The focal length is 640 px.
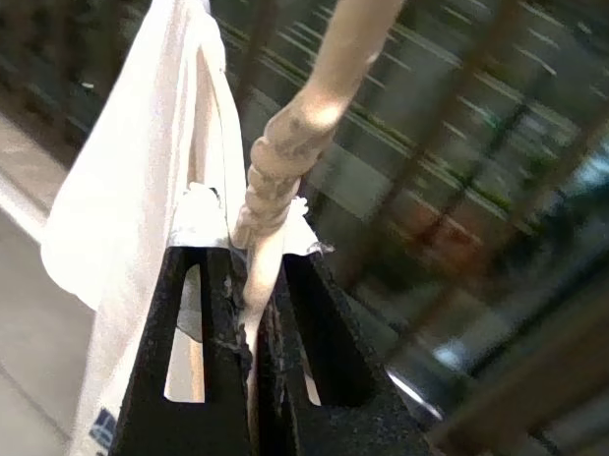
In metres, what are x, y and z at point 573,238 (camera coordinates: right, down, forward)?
(0.279, 0.011, 0.743)

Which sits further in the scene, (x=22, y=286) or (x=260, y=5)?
(x=22, y=286)

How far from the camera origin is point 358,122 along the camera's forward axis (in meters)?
0.830

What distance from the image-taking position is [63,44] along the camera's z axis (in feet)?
3.613

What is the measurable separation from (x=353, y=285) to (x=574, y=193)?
0.372 m

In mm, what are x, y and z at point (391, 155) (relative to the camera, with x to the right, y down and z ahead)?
(102, -90, 828)

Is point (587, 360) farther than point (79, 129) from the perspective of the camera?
No

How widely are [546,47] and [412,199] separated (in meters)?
0.250

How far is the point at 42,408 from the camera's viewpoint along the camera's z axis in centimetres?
125.2

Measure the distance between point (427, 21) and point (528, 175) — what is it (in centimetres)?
19.5

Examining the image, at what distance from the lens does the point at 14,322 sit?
4.404ft

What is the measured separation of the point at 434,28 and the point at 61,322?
1048 mm

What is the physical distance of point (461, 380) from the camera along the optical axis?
0.976 m

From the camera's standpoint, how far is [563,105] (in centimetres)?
66.9

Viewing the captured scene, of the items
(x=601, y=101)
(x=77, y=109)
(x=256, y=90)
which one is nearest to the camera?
(x=601, y=101)

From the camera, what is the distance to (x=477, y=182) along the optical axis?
77.2cm

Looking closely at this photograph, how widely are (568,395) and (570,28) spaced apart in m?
0.455

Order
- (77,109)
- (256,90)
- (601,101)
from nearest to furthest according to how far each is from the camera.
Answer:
(601,101)
(256,90)
(77,109)

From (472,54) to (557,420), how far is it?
50.0cm

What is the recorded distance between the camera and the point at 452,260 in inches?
33.67

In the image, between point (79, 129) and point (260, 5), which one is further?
point (79, 129)

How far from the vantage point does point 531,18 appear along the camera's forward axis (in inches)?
25.07

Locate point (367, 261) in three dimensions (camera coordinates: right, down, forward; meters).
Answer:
(0.084, 0.049, 0.951)
